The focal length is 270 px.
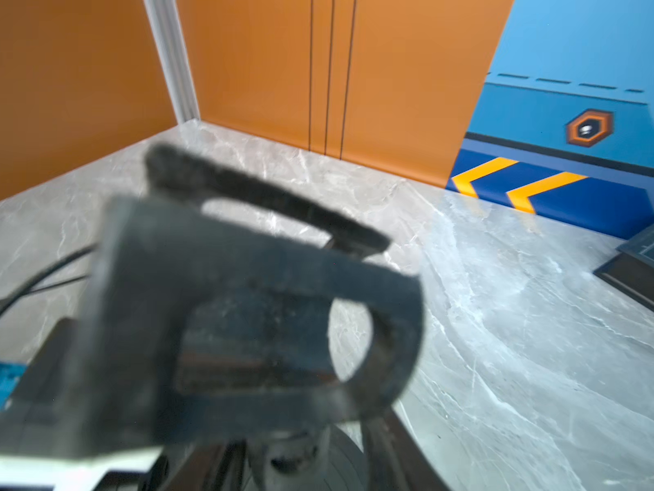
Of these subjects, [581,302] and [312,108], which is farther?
[312,108]

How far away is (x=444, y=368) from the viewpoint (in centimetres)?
25.3

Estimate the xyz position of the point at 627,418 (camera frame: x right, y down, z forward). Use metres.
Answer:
(0.233, 0.126, 0.238)

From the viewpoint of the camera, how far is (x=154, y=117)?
0.60m

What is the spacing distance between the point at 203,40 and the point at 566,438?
2.493ft

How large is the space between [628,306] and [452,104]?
309 millimetres

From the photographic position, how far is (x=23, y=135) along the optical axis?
1.339 feet

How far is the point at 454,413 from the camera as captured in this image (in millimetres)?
228

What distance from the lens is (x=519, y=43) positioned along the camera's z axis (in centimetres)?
36.0

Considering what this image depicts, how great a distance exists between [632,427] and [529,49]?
1.243ft

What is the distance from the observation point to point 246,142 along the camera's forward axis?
556mm

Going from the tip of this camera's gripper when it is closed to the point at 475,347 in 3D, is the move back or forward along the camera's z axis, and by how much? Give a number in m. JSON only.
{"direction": "forward", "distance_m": 0.175}

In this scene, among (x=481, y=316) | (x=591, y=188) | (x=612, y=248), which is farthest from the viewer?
(x=591, y=188)

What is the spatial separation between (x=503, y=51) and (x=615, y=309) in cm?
31.0

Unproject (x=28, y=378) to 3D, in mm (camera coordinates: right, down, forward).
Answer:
(-84, 35, 71)

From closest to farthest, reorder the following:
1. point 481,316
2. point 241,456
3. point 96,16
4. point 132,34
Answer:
1. point 241,456
2. point 481,316
3. point 96,16
4. point 132,34

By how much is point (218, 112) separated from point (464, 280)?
0.61 metres

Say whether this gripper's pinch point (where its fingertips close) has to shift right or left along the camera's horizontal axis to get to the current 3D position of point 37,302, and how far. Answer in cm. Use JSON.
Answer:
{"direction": "left", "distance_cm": 29.5}

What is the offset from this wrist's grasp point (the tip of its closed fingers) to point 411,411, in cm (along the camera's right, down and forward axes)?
(7.3, 7.3, 13.0)

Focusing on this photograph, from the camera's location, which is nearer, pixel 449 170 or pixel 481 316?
pixel 481 316

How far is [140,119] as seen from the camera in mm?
571

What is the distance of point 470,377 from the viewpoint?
250 millimetres

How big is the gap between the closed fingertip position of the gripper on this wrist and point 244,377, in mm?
52

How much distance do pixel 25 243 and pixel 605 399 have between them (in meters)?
0.63

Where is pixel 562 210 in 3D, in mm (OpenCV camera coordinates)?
(354, -50, 447)

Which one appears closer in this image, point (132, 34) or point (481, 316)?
point (481, 316)

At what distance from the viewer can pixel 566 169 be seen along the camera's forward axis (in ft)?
1.36
